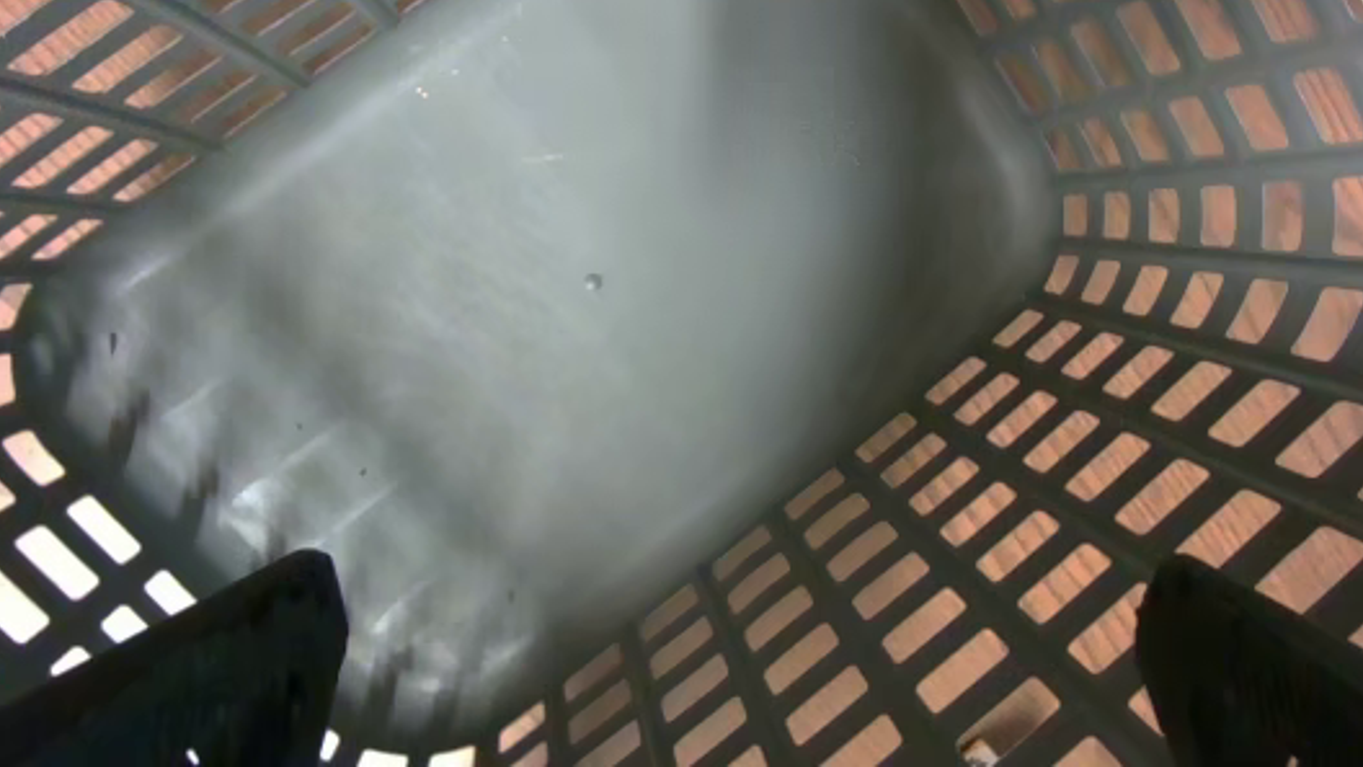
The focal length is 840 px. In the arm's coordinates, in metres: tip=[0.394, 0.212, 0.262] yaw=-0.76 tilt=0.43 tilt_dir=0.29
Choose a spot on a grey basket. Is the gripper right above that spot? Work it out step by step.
Grey basket: pixel (1253, 6)
Spot straight below the gripper: (593, 332)
Offset right in the image ≈ 0.175 m
Offset up in the image ≈ 0.106 m
Image right, in the arm's axes = (cos(yaw), sin(yaw)) = (cos(-0.76), sin(-0.76)) = (0.725, -0.689)
Image up, in the arm's axes = (-sin(yaw), cos(yaw)) = (0.689, 0.725)
Move = offset right · image right + offset up · image up = 0.175 · (0.725, -0.689) + 0.106 · (0.689, 0.725) = (0.200, -0.044) m
Goal = tip + move = (0.394, 0.212) + (0.200, -0.044) = (0.594, 0.168) m
Length of the move = √(0.200² + (-0.044)²) = 0.205 m
Lined up (within 0.02 m)? 0.205 ≥ 0.02, so no
